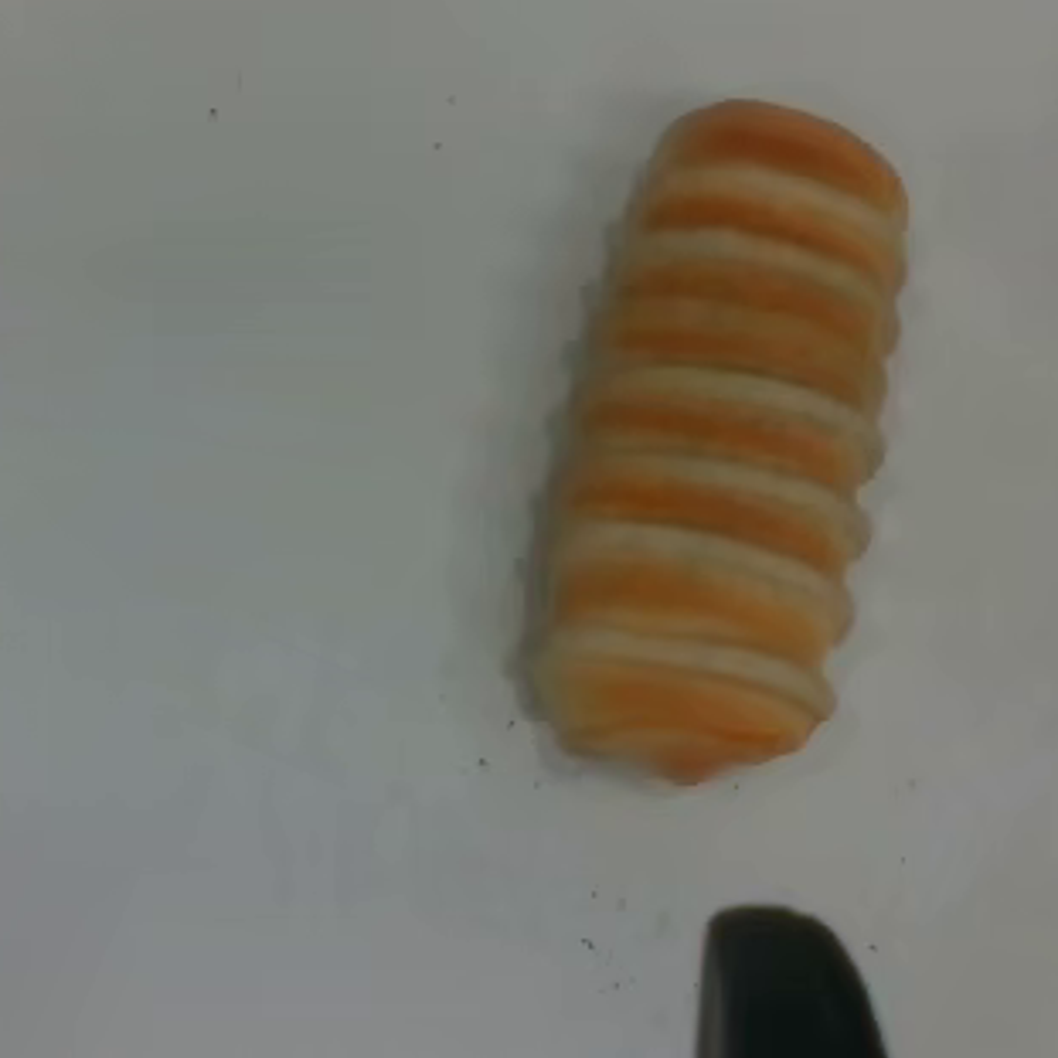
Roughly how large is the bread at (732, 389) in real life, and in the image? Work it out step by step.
True size ≈ 14.7 cm
Endpoints: (649, 774), (793, 109)
Apparent size = sqrt((793 - 649)^2 + (774 - 109)^2) = 680 px
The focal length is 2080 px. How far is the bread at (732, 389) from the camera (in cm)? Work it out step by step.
Distance from the camera = focal length * true size / apparent size = 2080 * 14.7 / 680 = 45.0 cm
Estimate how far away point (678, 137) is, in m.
0.45
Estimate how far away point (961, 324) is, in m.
0.47
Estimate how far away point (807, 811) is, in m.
0.44
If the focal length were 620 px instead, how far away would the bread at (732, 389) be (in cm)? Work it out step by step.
Distance from the camera = focal length * true size / apparent size = 620 * 14.7 / 680 = 13.4 cm
